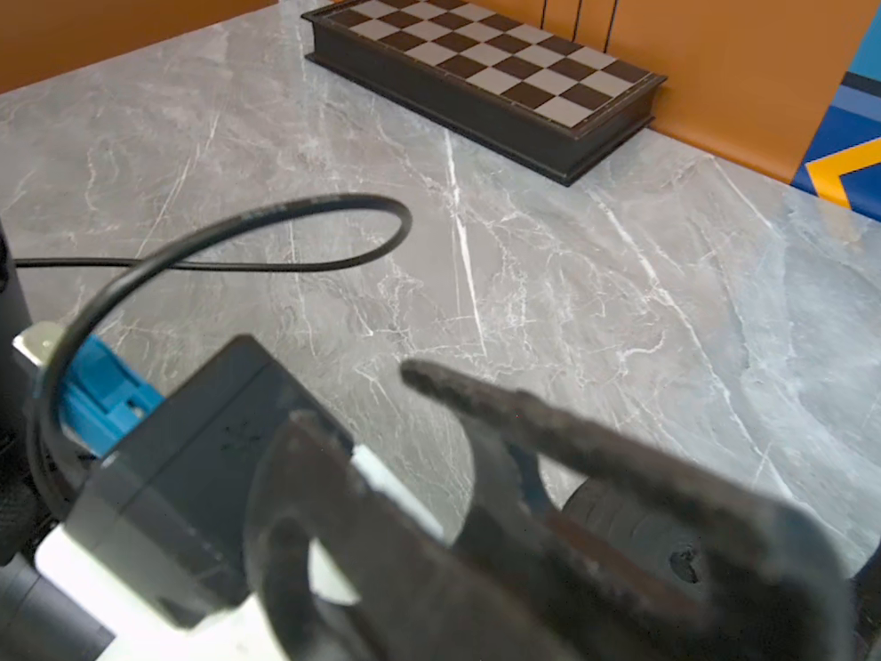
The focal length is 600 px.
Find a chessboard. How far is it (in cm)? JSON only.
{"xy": [523, 90], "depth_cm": 50.1}
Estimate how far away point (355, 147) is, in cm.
49.8
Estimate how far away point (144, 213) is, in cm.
42.3
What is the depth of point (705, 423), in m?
0.332
